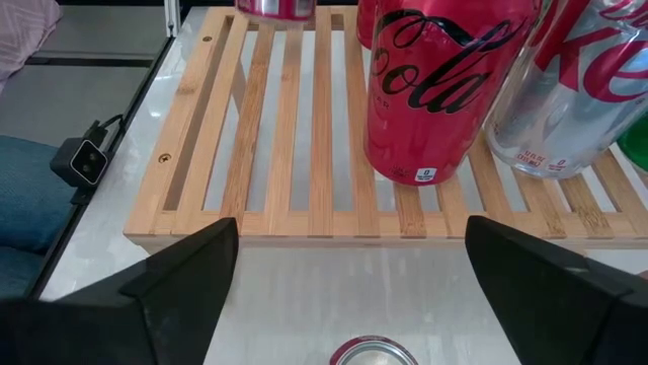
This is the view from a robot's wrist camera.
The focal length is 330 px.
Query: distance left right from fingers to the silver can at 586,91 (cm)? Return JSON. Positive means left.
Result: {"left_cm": -11.2}
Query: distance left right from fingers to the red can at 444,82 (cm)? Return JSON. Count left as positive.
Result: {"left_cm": -4.0}
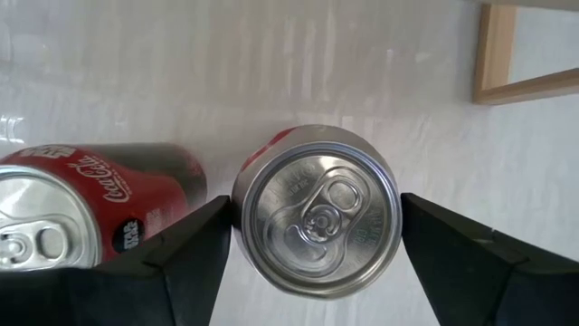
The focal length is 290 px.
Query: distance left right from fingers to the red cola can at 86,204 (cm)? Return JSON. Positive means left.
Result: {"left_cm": 7.4}
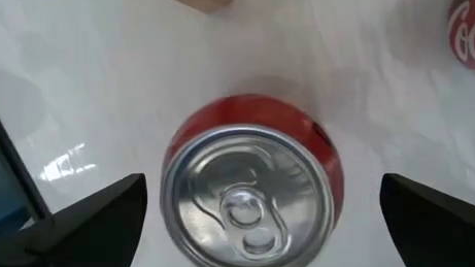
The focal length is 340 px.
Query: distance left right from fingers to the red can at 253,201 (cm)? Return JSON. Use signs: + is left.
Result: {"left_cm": 0.6}
